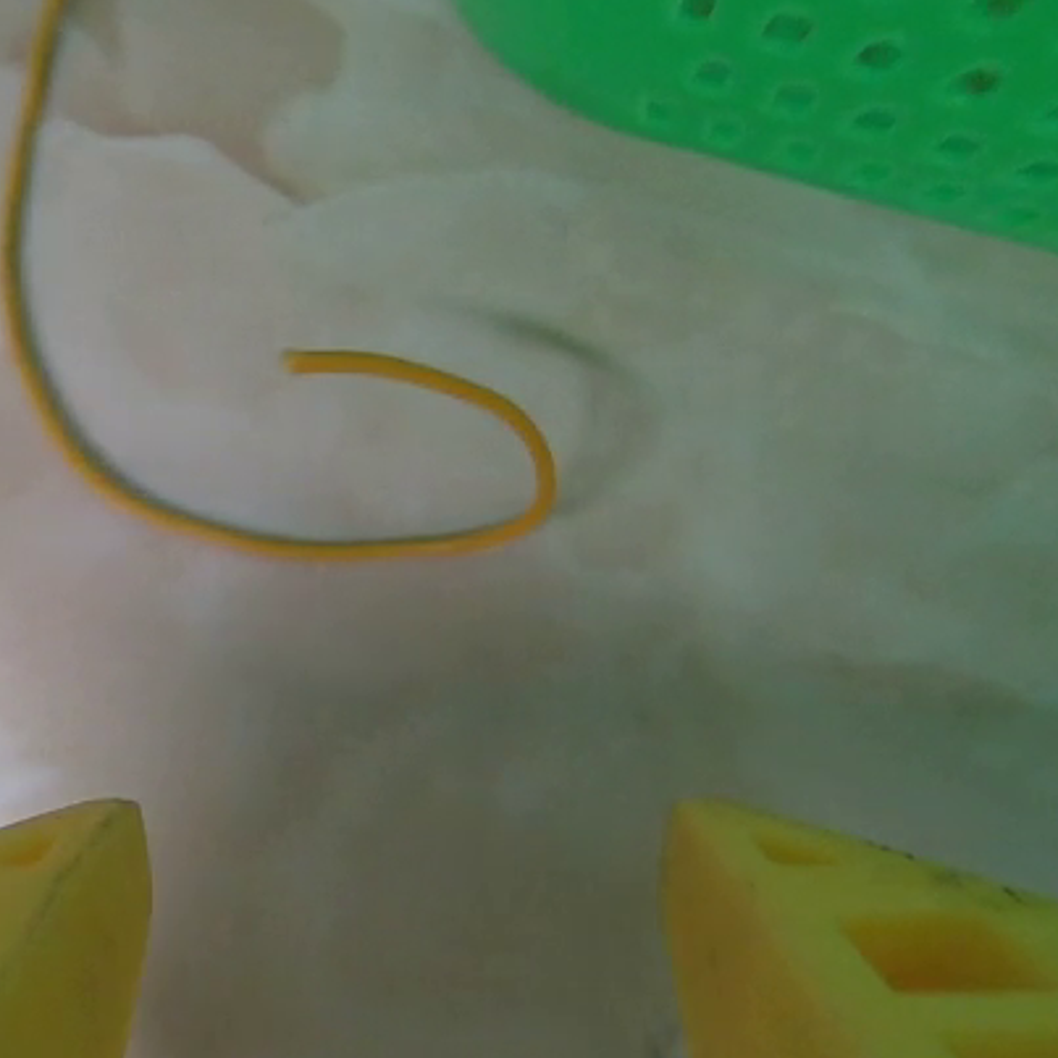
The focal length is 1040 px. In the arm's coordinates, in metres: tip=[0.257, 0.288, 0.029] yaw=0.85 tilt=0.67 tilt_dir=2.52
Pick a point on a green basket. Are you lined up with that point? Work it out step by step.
Green basket: at (875, 6)
Where the gripper would land, going straight down: (419, 826)
Gap right in the picture ≈ 0.038 m
Gap up in the picture ≈ 0.063 m
Picture right, in the arm's axes = (cos(yaw), sin(yaw)) = (cos(0.85), sin(0.85)) = (0.660, 0.751)
Picture up, in the arm's axes = (-sin(yaw), cos(yaw)) = (-0.751, 0.660)
Move = gap right × picture right + gap up × picture up = 0.038 × (0.660, 0.751) + 0.063 × (-0.751, 0.660) = (-0.022, 0.070) m
Target = tip + move = (0.257, 0.288) + (-0.022, 0.070) = (0.235, 0.358) m
Length of the move = √((-0.022)² + 0.070²) = 0.073 m
Lined up (within 0.02 m)? 0.073 ≥ 0.02, so no
